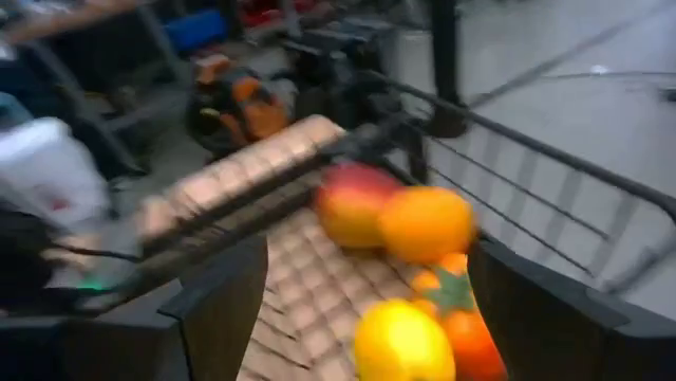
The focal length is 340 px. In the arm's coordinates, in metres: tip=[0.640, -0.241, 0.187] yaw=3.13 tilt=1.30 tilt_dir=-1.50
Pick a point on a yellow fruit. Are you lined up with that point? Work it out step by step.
Yellow fruit: at (401, 339)
Going straight down, the gripper lands at: (412, 366)
Offset right in the image: about -0.002 m
Offset up in the image: about 0.012 m
Image right, in the arm's axes = (cos(yaw), sin(yaw)) = (cos(3.13), sin(3.13)) = (-1.000, 0.012)
Image up, in the arm's axes = (-sin(yaw), cos(yaw)) = (-0.012, -1.000)
Move = offset right * image right + offset up * image up = -0.002 * (-1.000, 0.012) + 0.012 * (-0.012, -1.000) = (0.002, -0.012) m
New position = tip + move = (0.640, -0.241) + (0.002, -0.012) = (0.642, -0.253) m
Length of the move = sqrt(0.002^2 + (-0.012)^2) = 0.012 m
Lined up (within 0.02 m)? 0.012 < 0.02, so yes
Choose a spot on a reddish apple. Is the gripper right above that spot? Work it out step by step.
Reddish apple: at (354, 201)
Going straight down, the gripper lands at: (412, 366)
Offset right in the image: about -0.027 m
Offset up in the image: about 0.152 m
Image right, in the arm's axes = (cos(yaw), sin(yaw)) = (cos(3.13), sin(3.13)) = (-1.000, 0.012)
Image up, in the arm's axes = (-sin(yaw), cos(yaw)) = (-0.012, -1.000)
Move = offset right * image right + offset up * image up = -0.027 * (-1.000, 0.012) + 0.152 * (-0.012, -1.000) = (0.025, -0.152) m
New position = tip + move = (0.640, -0.241) + (0.025, -0.152) = (0.665, -0.393) m
Length of the move = sqrt(0.025^2 + (-0.152)^2) = 0.154 m
Lined up (within 0.02 m)? 0.154 >= 0.02, so no
